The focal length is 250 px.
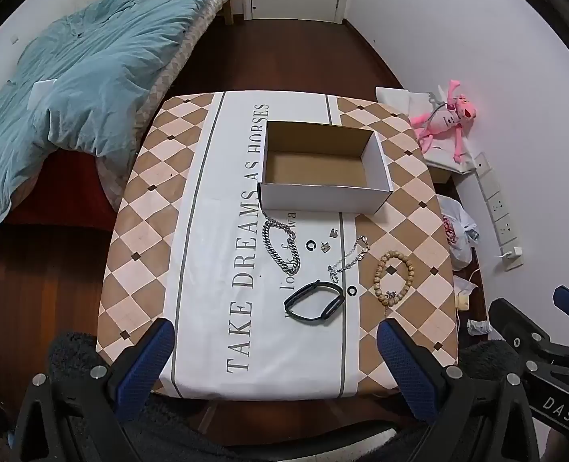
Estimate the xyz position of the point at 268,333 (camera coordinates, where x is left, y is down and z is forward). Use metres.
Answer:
(0.020, 0.131, 0.296)

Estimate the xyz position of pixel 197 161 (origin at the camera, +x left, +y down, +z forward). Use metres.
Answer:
(0.149, -0.124, 0.398)

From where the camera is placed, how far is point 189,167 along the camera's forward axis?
1.285 ft

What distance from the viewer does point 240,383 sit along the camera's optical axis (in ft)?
0.876

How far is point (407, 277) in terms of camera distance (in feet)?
1.104

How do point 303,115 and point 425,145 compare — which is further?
point 425,145

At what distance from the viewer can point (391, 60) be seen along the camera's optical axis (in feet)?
3.953

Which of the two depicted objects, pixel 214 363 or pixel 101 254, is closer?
pixel 214 363

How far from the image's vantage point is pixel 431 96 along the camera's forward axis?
2.826 ft

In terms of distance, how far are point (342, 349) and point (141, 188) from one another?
40.7cm

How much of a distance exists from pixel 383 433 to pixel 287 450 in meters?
0.151

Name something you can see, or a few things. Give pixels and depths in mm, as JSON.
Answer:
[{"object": "box", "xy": [324, 163], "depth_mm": 406}, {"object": "table", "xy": [144, 232], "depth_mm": 340}]

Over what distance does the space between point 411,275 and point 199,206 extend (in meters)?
0.339

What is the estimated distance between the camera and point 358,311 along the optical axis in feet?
1.029

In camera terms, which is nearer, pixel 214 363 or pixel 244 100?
pixel 214 363

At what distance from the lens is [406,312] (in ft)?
1.035

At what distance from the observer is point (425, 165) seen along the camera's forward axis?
0.429 meters

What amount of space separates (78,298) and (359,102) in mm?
1133
